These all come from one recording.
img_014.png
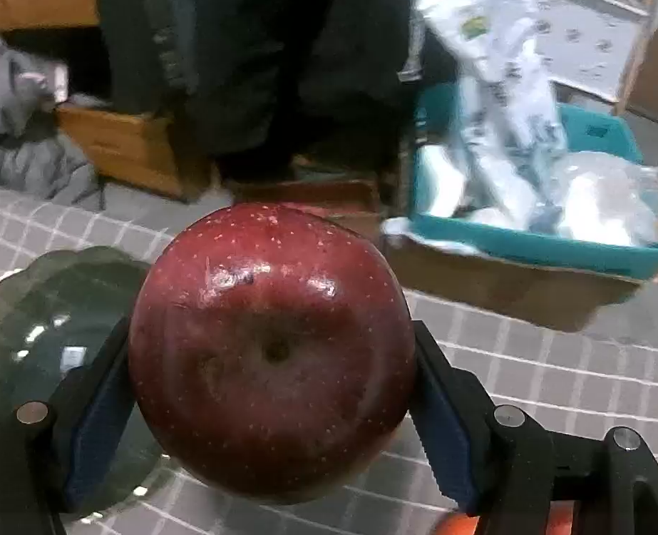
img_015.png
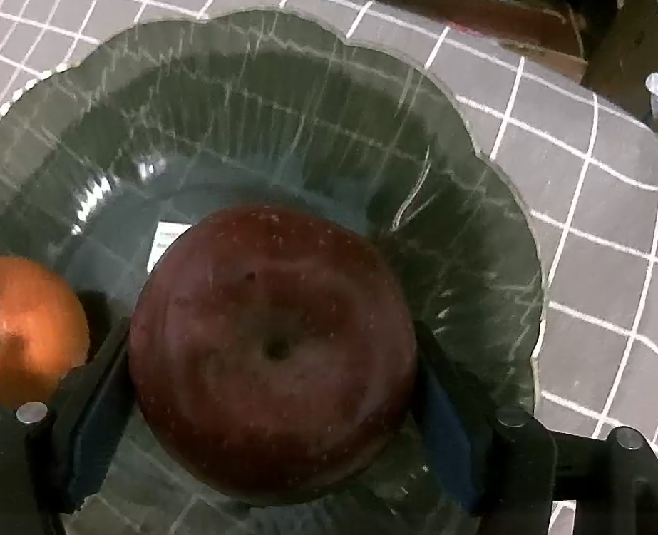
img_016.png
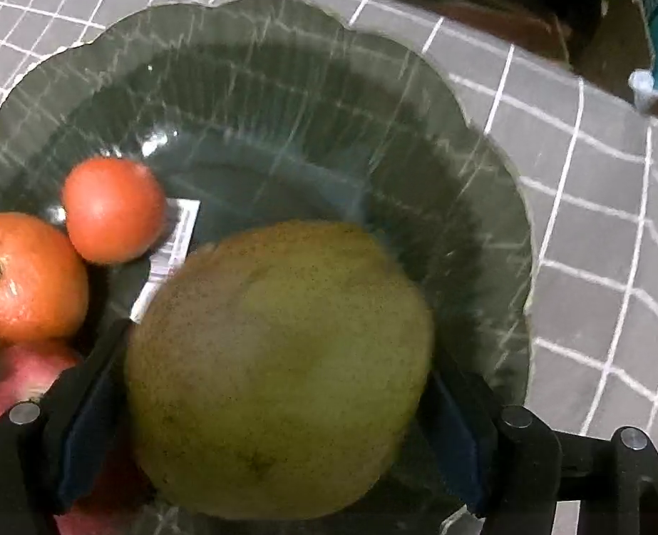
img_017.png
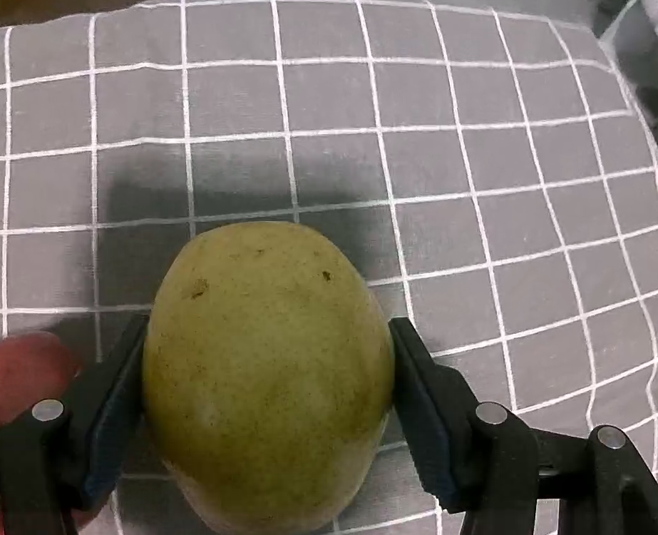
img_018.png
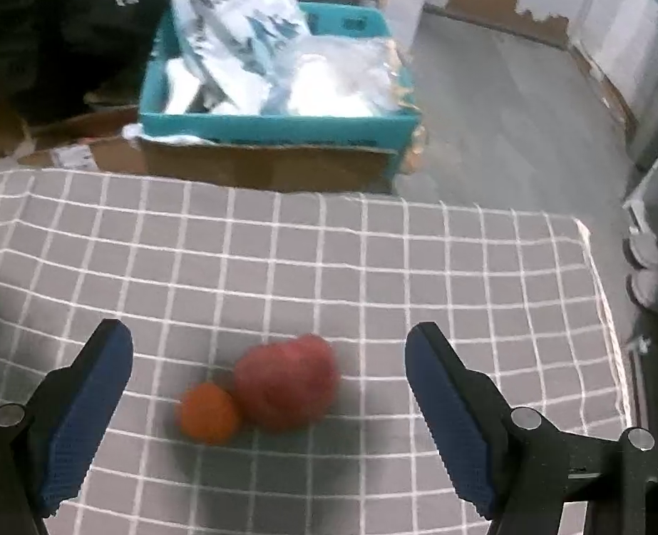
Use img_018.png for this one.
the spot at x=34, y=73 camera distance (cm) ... 51
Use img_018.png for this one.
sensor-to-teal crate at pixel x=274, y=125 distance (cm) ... 50
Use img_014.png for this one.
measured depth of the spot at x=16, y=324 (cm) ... 35
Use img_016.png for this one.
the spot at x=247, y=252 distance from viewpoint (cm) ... 9
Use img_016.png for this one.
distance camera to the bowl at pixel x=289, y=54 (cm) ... 17
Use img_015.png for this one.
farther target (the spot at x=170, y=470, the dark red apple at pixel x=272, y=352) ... spot at x=170, y=470
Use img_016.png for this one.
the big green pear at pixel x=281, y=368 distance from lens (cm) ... 8
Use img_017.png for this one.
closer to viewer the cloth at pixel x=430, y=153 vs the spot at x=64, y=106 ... spot at x=64, y=106
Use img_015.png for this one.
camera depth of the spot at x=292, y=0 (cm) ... 19
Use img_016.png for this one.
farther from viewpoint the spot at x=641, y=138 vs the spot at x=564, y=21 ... spot at x=564, y=21
